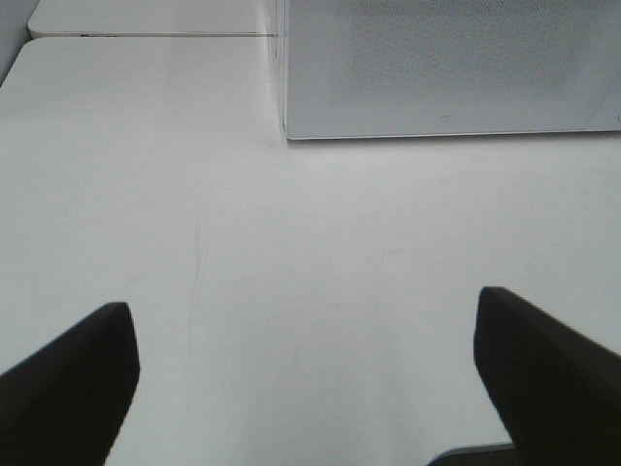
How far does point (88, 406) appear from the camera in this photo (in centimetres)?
9.7

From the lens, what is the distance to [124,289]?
0.412 m

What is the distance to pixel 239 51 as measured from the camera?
2.192 ft

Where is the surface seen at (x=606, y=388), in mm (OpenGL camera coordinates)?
(46, -27, -75)

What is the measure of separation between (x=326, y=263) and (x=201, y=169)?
0.582ft

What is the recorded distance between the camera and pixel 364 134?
53.3 cm

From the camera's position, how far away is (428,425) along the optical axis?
34.7 centimetres

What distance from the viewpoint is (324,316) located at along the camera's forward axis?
40.1 cm

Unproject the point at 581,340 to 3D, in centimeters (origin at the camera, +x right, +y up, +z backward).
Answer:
(5.2, -2.4, -9.2)

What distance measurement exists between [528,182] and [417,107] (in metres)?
0.142

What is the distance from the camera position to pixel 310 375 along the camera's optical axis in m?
0.368

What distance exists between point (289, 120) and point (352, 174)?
0.088 metres

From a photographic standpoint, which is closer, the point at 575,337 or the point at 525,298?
the point at 575,337

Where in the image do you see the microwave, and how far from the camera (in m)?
[446, 68], 0.481 m

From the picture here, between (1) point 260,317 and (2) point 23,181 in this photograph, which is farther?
(2) point 23,181

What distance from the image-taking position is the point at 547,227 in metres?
0.473

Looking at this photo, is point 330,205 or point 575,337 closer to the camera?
point 575,337

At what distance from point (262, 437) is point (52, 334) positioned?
7.34 inches
